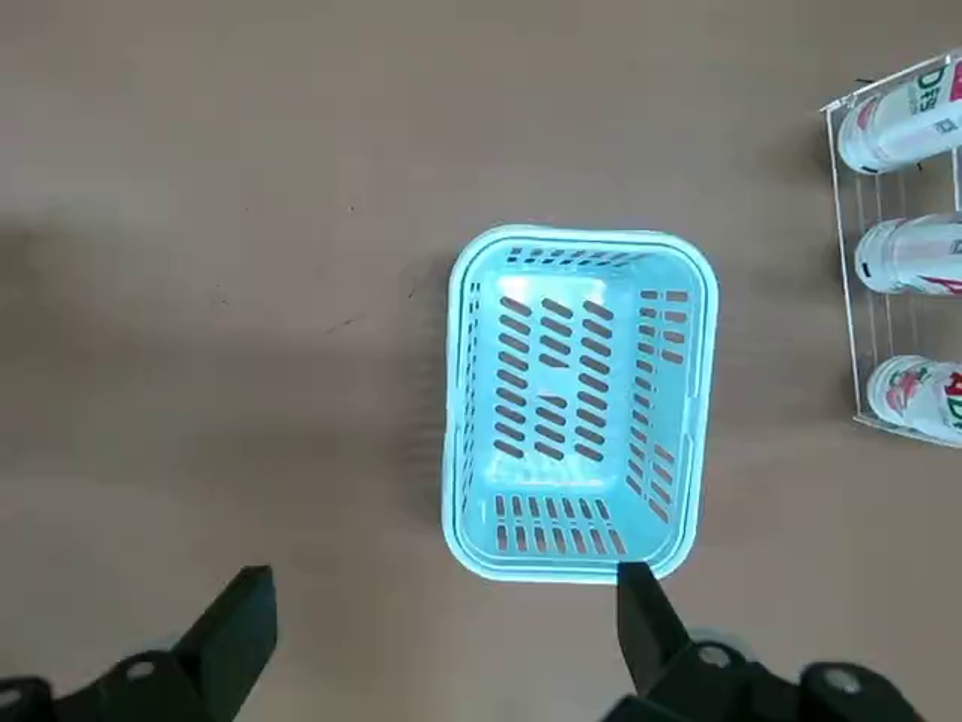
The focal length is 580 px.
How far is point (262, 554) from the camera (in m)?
0.607
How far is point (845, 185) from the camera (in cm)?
57.1
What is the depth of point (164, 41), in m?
0.548
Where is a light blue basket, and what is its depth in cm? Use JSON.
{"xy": [582, 330], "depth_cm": 58.2}
